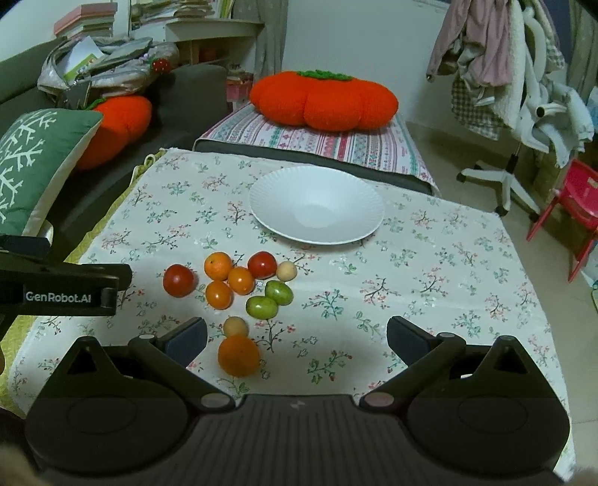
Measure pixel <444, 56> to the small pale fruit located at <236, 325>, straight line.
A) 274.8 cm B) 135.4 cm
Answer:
B
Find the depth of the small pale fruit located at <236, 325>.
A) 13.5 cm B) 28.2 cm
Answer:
B
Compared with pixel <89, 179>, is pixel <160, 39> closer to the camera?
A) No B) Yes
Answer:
A
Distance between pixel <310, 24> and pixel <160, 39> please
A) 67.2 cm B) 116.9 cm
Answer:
B
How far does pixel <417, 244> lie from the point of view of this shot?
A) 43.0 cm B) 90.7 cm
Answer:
A
